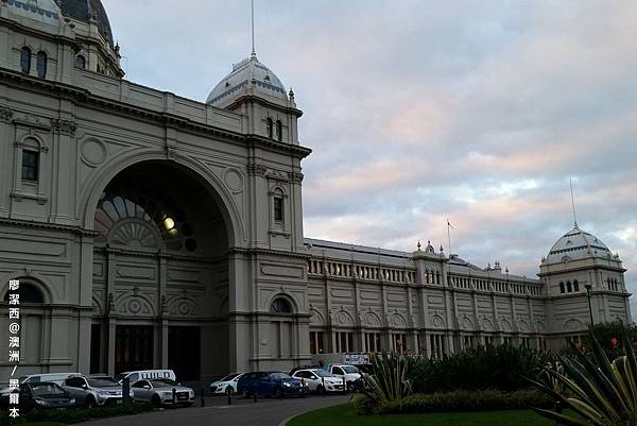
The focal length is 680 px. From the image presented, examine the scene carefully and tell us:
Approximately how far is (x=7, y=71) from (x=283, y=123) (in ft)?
66.9

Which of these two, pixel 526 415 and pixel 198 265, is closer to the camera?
pixel 526 415

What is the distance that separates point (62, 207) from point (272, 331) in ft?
53.0

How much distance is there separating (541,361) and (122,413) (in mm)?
15963

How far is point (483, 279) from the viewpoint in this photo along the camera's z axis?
3004 inches

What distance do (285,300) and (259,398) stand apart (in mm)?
11411

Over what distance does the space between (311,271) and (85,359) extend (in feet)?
79.8

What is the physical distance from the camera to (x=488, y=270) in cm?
7881

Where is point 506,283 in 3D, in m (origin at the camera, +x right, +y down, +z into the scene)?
(22.06, 8.20, 79.88)

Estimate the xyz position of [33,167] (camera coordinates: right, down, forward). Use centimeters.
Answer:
(-1524, -244, 3647)

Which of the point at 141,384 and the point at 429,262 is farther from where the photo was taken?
the point at 429,262

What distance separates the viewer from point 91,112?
39875 millimetres

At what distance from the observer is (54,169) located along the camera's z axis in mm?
36844

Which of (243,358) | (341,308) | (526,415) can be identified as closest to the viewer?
(526,415)

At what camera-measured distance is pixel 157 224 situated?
47031 millimetres

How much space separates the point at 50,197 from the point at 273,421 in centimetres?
2083

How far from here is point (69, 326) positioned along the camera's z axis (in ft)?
116

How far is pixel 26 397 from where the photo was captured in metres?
26.8

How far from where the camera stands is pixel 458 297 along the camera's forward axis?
234ft

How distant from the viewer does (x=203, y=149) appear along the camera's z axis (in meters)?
45.0

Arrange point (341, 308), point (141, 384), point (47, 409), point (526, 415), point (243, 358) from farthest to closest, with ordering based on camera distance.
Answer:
point (341, 308), point (243, 358), point (141, 384), point (47, 409), point (526, 415)

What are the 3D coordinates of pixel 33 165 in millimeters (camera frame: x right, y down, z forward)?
(-15249, -2556, 36500)

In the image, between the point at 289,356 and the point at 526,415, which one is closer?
the point at 526,415
